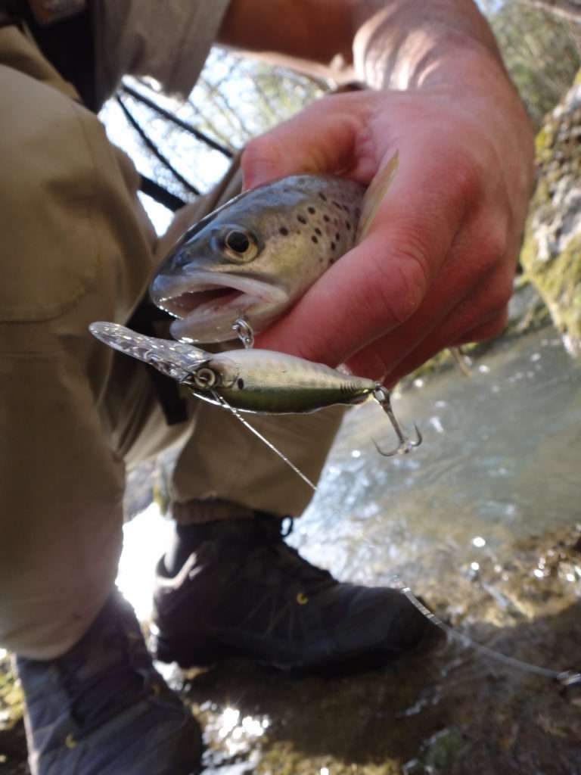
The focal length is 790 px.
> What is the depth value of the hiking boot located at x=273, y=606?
30.2 in.
